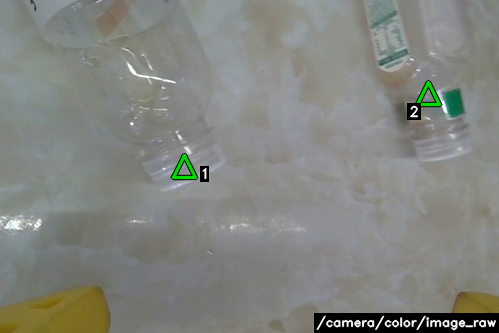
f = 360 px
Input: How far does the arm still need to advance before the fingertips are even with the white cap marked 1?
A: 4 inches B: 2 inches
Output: A
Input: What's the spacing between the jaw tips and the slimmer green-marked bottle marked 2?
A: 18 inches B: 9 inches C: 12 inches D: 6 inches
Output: B
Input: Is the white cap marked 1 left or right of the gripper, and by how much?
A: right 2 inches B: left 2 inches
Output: B
